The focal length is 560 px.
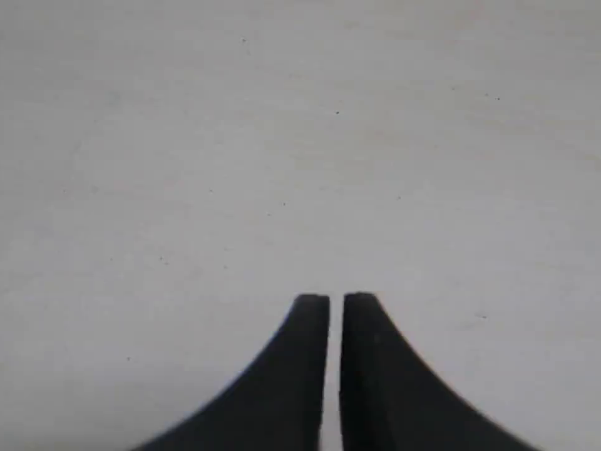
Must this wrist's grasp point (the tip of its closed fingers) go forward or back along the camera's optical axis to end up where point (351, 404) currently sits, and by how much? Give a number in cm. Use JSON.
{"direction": "back", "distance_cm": 2.5}

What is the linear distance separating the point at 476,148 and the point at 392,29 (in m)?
0.070

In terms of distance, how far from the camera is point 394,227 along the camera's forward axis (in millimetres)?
226

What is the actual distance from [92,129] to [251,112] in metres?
0.067

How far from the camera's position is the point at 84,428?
20.3cm

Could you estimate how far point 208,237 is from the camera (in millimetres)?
225

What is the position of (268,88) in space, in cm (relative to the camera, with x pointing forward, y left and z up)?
(24.8, 1.4, 6.1)

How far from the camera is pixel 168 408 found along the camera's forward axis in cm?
20.5

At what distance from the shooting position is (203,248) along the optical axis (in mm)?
224

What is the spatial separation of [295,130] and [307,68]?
32mm

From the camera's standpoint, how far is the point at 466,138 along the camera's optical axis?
0.784ft

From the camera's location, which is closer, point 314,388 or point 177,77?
point 314,388

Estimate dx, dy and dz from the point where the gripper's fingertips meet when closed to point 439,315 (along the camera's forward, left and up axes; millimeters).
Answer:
(92, -46, -11)

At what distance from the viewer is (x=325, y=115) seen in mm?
243

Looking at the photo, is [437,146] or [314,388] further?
[437,146]

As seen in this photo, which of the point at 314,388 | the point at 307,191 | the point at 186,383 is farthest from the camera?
the point at 307,191

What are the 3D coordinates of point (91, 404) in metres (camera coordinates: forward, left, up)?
(0.206, 0.074, -0.064)

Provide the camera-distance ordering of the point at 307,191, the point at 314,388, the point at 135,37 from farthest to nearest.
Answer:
the point at 135,37
the point at 307,191
the point at 314,388

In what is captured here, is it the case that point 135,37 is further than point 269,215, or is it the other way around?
point 135,37

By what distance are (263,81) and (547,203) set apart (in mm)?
133

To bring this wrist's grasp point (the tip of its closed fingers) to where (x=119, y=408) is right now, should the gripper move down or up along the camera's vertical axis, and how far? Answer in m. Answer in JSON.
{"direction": "down", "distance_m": 0.041}

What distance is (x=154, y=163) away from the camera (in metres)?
0.236

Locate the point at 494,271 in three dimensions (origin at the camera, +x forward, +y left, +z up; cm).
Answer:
(21.9, -7.7, -1.8)

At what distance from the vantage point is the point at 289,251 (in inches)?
8.79

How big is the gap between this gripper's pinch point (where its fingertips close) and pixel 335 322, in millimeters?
95

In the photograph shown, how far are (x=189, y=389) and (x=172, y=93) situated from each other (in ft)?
0.410
